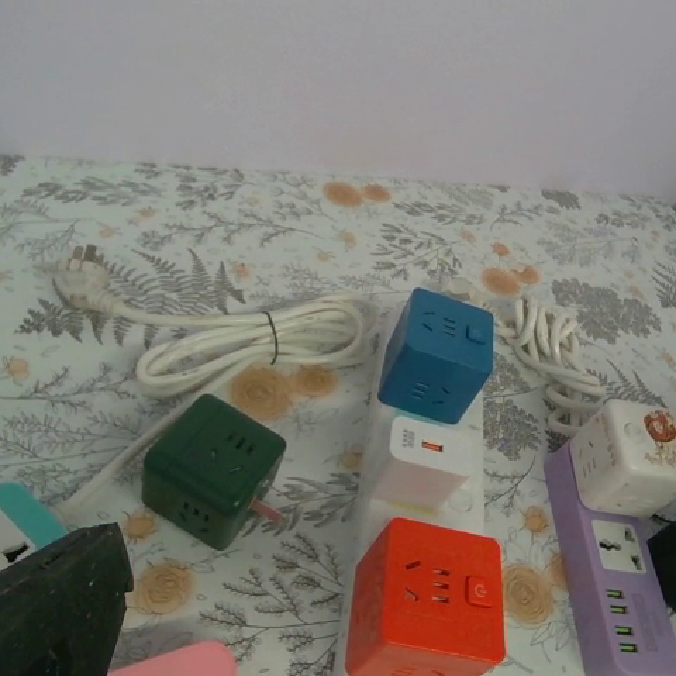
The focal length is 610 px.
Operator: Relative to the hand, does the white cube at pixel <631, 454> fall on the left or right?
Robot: right
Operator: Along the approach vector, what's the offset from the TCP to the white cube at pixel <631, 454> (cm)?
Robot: The white cube at pixel <631, 454> is 24.2 cm ahead.
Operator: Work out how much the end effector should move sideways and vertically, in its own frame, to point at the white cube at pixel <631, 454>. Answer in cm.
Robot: The sideways and vertical offset from the gripper's axis to the white cube at pixel <631, 454> is 14.1 cm to the right and 15.4 cm down.
